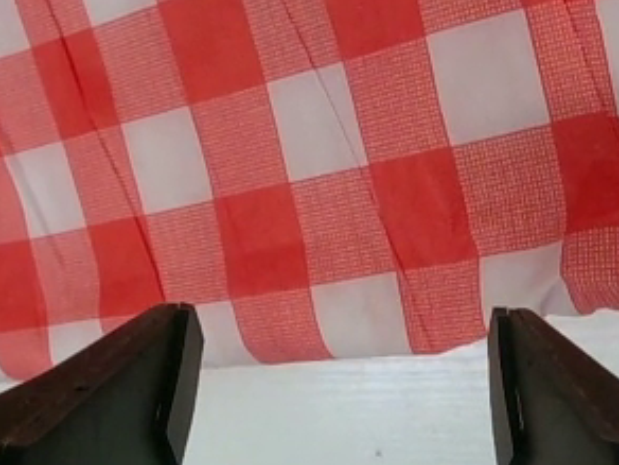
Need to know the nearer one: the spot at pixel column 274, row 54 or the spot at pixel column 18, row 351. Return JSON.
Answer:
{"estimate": "spot at pixel column 274, row 54"}
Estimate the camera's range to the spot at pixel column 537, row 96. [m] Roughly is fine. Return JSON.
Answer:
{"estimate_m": 0.22}
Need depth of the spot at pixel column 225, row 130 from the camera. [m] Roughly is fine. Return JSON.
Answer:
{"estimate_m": 0.27}
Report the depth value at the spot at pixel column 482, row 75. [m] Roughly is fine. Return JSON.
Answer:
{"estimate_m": 0.22}
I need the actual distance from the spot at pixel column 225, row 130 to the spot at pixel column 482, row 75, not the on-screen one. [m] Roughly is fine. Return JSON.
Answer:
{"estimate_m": 0.09}
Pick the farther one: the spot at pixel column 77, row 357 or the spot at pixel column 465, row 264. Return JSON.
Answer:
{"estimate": "spot at pixel column 465, row 264"}
